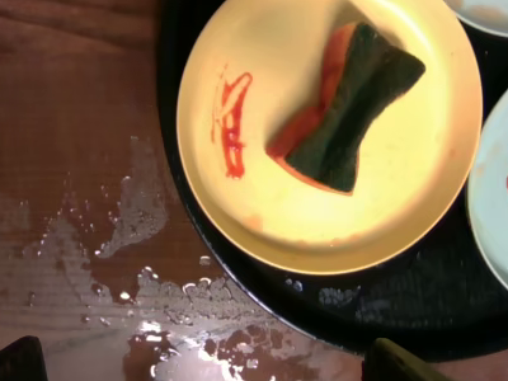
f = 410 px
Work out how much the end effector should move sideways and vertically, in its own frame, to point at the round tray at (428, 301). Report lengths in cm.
It's 15.9 centimetres to the right and 11.2 centimetres down.
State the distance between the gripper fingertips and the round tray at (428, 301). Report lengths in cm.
25.4 centimetres.
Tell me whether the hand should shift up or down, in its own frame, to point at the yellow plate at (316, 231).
It's down.
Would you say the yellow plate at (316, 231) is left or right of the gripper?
Confirmed: right.
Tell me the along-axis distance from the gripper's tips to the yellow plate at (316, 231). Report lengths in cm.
16.9 centimetres.
